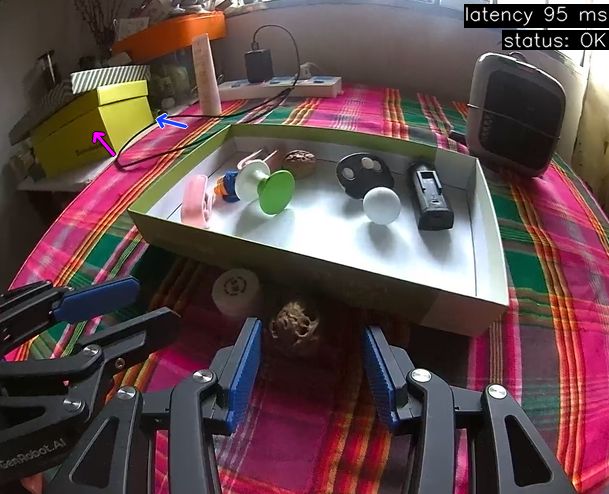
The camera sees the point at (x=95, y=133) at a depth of 317 mm.
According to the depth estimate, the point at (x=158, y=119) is 442 mm from the camera.
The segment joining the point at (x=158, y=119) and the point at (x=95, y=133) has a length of 153 mm.
